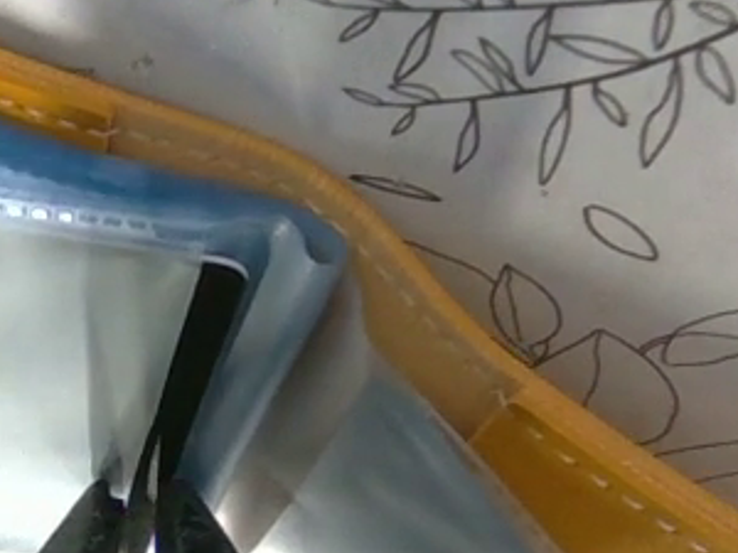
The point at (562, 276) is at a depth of 10.0 centimeters.
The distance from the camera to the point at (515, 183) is 9.3 centimeters.
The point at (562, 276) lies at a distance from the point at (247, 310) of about 2.9 centimeters.
